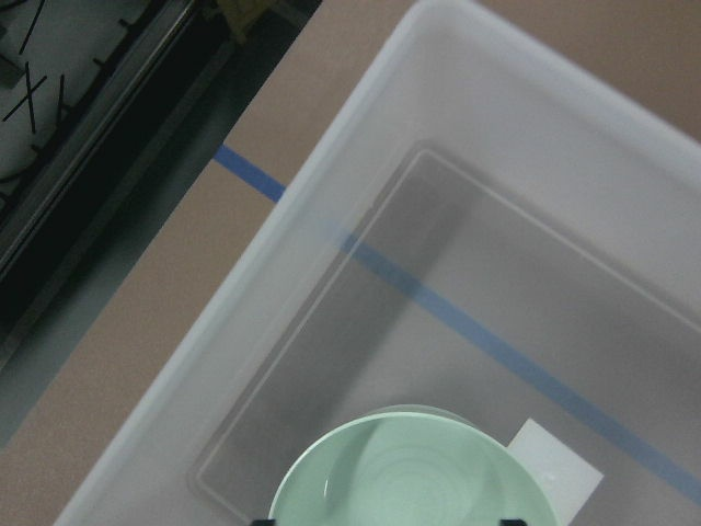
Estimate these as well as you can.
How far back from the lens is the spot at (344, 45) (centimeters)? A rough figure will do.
28 centimeters
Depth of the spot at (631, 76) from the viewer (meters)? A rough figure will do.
0.27 meters
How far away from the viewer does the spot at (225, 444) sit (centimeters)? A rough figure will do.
26 centimeters
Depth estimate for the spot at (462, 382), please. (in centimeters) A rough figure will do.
26 centimeters
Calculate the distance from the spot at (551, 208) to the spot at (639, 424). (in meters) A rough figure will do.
0.11 meters
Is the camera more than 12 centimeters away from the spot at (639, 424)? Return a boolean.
true
